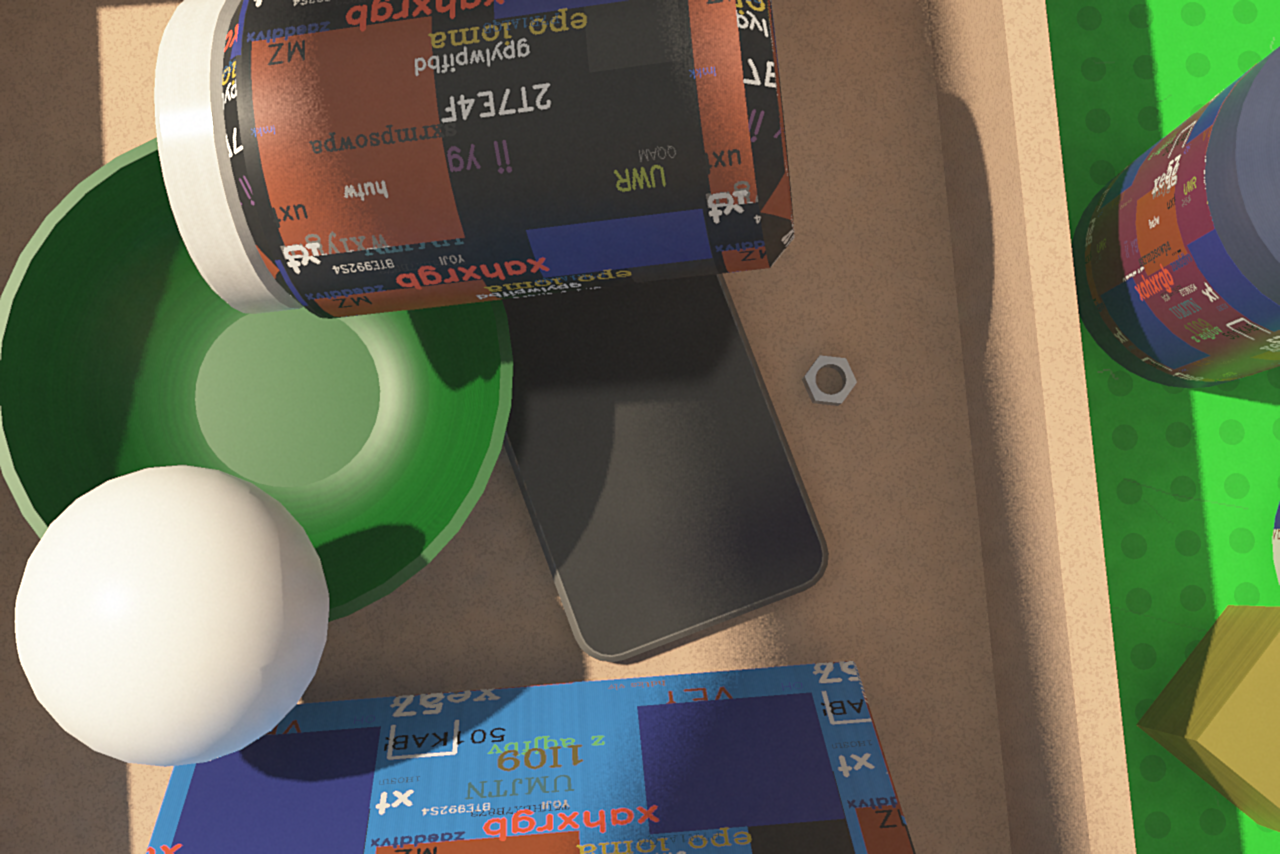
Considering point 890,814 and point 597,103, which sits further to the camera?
point 890,814

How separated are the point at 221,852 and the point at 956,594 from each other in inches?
8.17

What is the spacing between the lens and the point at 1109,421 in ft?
1.421

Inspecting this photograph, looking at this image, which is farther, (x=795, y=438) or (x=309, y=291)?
(x=795, y=438)

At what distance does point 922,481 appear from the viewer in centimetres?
42.7

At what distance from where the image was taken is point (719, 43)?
0.960ft

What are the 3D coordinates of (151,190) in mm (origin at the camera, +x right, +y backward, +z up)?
(-128, -394, 62)

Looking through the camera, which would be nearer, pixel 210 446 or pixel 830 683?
pixel 830 683

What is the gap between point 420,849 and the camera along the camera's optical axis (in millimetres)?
343

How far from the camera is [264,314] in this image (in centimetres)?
42.3

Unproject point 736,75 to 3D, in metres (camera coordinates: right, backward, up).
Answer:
(0.019, -0.293, 0.068)

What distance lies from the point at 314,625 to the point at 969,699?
19.0 cm

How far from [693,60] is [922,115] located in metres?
0.163

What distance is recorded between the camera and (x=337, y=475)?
419 mm

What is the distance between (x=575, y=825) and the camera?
1.142 feet

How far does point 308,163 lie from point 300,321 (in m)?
0.124

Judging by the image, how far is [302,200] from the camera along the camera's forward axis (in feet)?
1.012

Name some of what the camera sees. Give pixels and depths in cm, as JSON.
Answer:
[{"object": "nut", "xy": [841, 369], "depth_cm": 42.4}]
